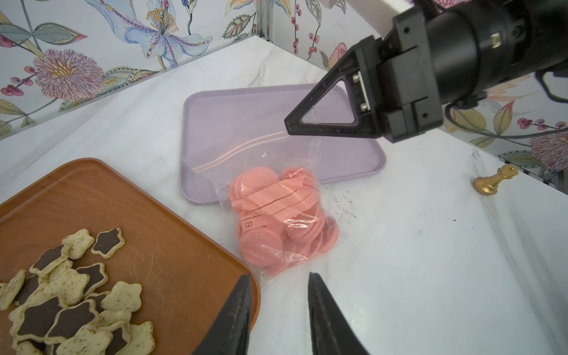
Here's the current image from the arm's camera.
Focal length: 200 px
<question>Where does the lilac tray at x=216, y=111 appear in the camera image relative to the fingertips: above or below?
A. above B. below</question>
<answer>A. above</answer>
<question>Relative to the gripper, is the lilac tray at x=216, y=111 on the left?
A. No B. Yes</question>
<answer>B. Yes</answer>
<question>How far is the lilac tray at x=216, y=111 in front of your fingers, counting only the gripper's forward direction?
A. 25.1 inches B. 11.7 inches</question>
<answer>B. 11.7 inches</answer>
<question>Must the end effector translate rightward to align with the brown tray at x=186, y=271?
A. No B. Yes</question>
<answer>A. No</answer>
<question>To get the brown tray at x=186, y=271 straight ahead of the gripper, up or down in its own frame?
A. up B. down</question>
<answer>B. down</answer>
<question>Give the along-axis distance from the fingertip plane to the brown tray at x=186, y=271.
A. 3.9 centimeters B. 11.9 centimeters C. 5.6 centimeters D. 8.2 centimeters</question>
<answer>D. 8.2 centimeters</answer>
